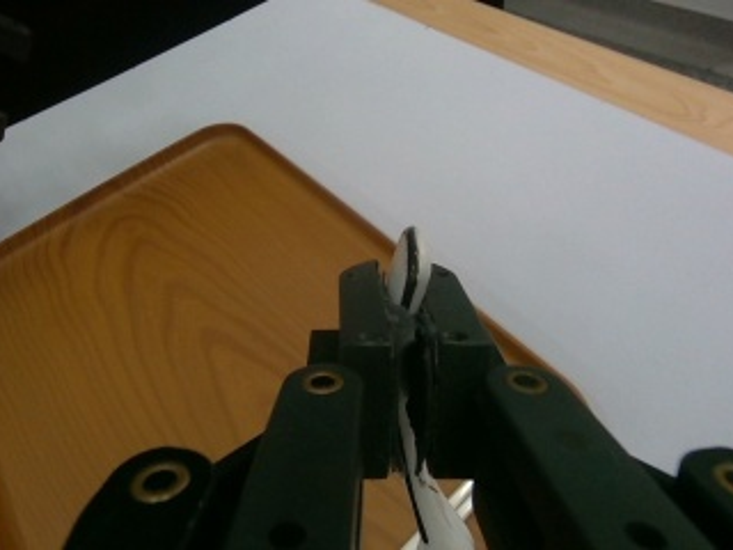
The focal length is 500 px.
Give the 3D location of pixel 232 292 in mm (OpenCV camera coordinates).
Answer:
(-88, 11, 323)

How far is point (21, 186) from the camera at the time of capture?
426 mm

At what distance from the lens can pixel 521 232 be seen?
13.01 inches

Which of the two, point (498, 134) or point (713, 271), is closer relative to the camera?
point (713, 271)

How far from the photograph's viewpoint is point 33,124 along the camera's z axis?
1.587ft

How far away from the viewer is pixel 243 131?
0.416m

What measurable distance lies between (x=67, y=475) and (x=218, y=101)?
0.340m

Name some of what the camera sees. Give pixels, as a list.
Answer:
- white spoon (408, 269)

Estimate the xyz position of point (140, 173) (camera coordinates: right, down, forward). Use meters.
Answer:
(-0.186, -0.084, 0.405)

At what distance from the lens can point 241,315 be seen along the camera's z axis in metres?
0.312

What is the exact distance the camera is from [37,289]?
1.132 ft

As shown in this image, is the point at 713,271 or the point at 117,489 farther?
the point at 713,271

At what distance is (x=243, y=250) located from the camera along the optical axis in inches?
13.56

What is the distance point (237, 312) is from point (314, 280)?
5.3cm

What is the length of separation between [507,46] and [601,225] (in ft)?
0.854

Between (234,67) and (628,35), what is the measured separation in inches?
58.61

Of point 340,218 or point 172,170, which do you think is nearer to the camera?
point 340,218

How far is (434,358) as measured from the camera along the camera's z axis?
7.8 cm
